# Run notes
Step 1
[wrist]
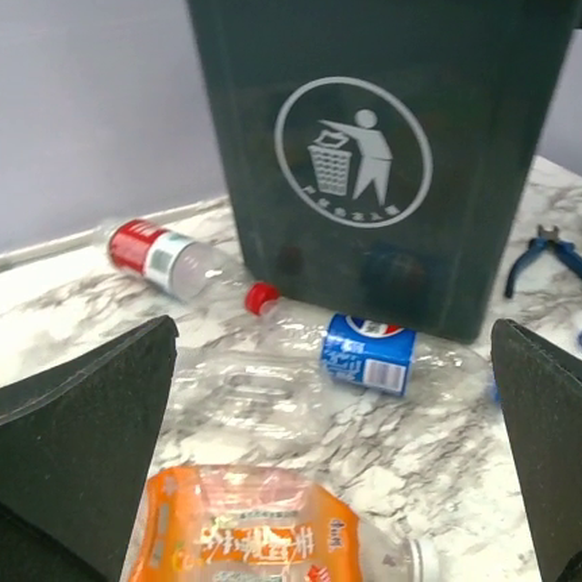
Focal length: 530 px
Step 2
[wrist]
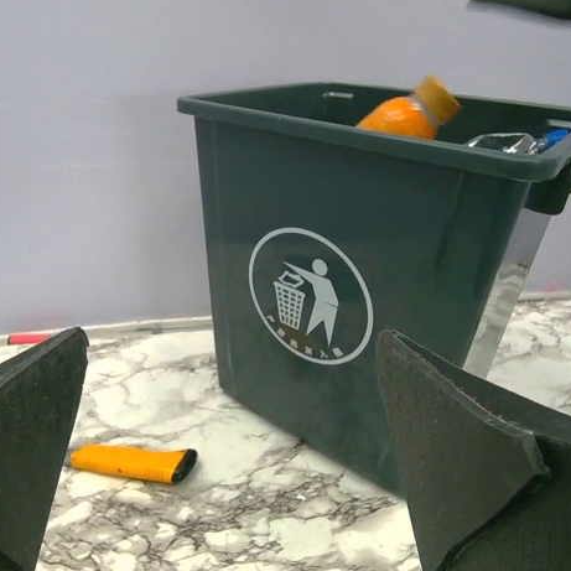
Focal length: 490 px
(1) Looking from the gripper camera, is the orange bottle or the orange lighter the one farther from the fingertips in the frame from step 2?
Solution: the orange lighter
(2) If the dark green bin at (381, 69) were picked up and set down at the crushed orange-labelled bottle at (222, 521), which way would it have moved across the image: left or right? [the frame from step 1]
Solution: left
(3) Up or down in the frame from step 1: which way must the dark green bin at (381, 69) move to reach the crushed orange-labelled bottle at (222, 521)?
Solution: down
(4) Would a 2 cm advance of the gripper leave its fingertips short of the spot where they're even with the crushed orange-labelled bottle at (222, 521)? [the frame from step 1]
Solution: no
